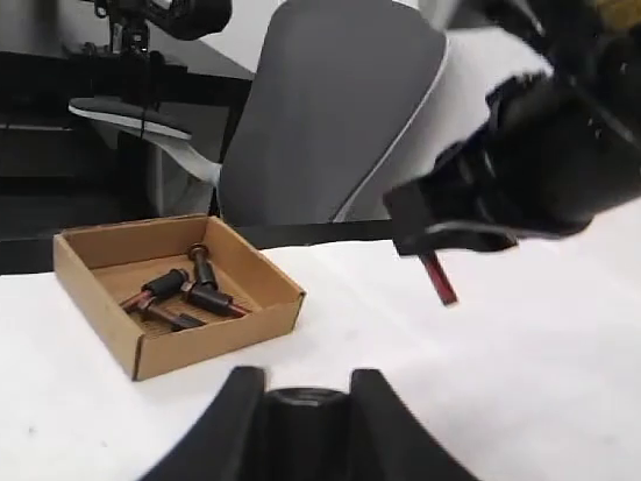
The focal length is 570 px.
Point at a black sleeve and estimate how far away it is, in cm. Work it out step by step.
Pixel: (305, 467)
Endpoints: (264, 473), (349, 473)
Span in the image = 349 - 264 = 85 px
Real span ≈ 1.5 cm
Distance from the camera = focal length · real span / span in the image = 570 · 1.5 / 85 = 10.1 cm
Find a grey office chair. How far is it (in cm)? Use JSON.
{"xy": [328, 117], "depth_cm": 103.5}
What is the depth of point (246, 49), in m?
1.47
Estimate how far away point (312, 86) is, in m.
1.08
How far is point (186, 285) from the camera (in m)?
0.49
